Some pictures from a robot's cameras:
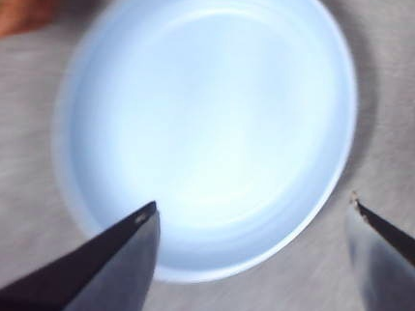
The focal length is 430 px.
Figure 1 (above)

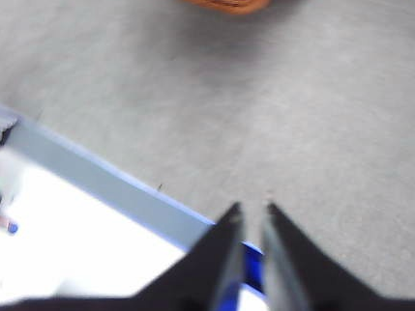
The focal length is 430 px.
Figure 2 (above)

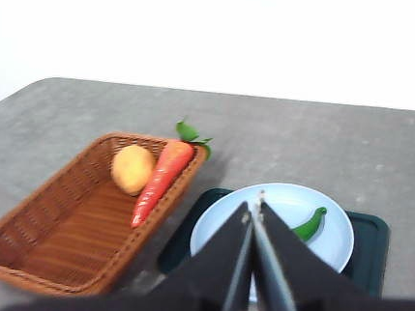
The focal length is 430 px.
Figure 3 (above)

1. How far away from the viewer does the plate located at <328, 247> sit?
The camera is 20.8 inches from the plate located at <328, 247>.
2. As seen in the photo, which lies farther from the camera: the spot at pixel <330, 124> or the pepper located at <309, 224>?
The spot at pixel <330, 124> is further away.
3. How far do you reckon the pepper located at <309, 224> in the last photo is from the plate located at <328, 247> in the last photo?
Approximately 1.4 inches.
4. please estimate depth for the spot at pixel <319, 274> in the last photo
I'd say 3.4 inches.
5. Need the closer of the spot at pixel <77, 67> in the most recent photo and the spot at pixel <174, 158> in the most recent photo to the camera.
That's the spot at pixel <174, 158> in the most recent photo.
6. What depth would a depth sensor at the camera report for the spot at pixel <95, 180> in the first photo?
Estimated at 12.4 inches.
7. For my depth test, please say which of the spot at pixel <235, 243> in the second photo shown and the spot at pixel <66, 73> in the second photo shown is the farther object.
The spot at pixel <66, 73> in the second photo shown is the farther one.
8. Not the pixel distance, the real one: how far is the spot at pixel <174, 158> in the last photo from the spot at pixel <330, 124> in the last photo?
Straight line: 12.0 inches.
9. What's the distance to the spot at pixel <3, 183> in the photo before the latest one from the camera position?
Looks like 24.2 inches.
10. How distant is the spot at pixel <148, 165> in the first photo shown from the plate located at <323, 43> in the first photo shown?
It comes to 5.6 inches.
